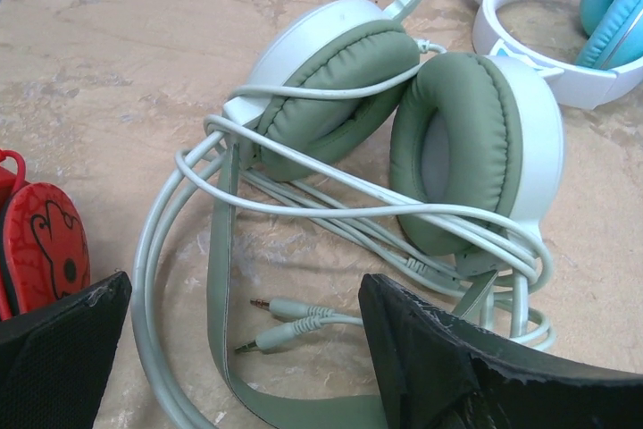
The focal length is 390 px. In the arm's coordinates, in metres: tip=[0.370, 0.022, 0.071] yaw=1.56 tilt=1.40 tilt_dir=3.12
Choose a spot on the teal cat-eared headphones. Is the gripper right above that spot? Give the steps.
Teal cat-eared headphones: at (338, 73)
Going straight down, the gripper lands at: (250, 327)
Offset right in the picture ≈ 0.034 m
Offset up in the picture ≈ 0.082 m
Picture right, in the arm's axes = (cos(yaw), sin(yaw)) = (cos(1.56), sin(1.56)) = (0.011, 1.000)
Picture up, in the arm's axes = (-sin(yaw), cos(yaw)) = (-1.000, 0.011)
Move = offset right × picture right + offset up × picture up = 0.034 × (0.011, 1.000) + 0.082 × (-1.000, 0.011) = (-0.082, 0.035) m
Target = tip + move = (0.370, 0.022) + (-0.082, 0.035) = (0.288, 0.057) m
Distance to move = √((-0.082)² + 0.035²) = 0.089 m
Lined up (within 0.02 m)? 0.089 ≥ 0.02, so no
